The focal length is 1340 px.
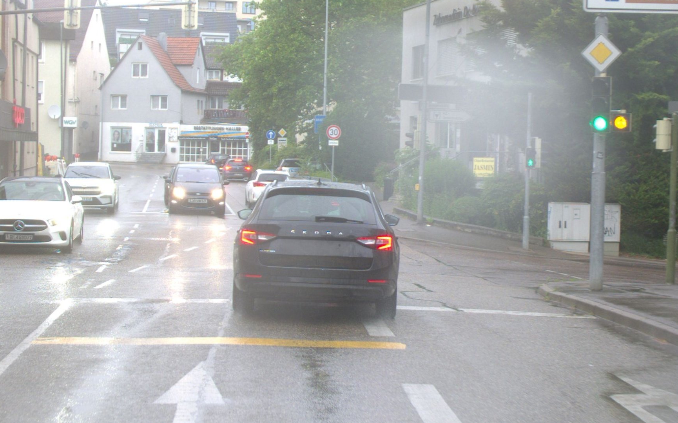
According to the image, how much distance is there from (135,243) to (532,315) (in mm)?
13420

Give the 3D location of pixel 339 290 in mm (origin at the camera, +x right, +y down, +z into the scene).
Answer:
(5, 780, 13251)

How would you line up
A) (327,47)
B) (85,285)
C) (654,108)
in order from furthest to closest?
(327,47) > (654,108) > (85,285)

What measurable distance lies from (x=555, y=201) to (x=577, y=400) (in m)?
30.9

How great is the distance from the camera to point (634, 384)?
10.6 metres

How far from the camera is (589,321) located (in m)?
15.8

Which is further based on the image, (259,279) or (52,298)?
(52,298)

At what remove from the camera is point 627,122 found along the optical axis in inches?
1498

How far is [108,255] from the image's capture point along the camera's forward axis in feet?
79.5

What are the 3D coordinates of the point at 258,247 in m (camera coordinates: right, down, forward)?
(-0.80, 0.36, 13.43)

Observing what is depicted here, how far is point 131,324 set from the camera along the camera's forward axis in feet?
44.7

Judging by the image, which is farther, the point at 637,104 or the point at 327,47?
the point at 327,47

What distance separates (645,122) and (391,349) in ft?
89.5

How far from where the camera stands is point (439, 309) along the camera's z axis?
16.3 m

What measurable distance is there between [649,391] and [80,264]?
13539 millimetres

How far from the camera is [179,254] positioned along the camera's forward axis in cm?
2454

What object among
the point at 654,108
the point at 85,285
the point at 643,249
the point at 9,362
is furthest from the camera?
the point at 643,249

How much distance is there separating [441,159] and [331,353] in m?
33.8

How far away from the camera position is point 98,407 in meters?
8.62

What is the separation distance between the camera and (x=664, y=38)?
3625 cm

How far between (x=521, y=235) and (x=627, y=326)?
23529 millimetres

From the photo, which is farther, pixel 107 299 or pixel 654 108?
pixel 654 108

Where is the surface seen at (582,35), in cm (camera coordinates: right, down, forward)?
(688, -496, 3803)
